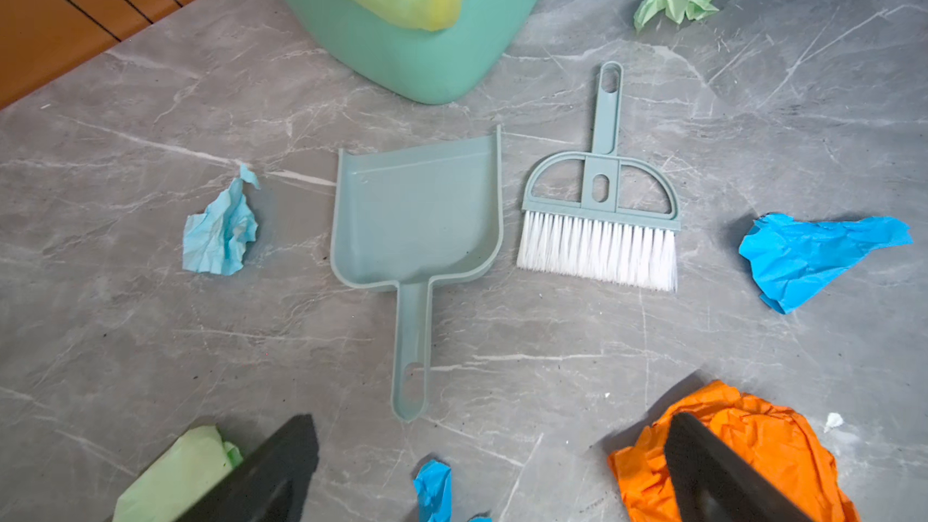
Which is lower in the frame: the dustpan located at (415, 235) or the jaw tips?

the jaw tips

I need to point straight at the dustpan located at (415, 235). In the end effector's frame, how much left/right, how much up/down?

5.4 centimetres to the left, 4.2 centimetres down

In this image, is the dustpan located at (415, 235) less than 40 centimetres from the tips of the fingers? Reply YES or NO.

YES

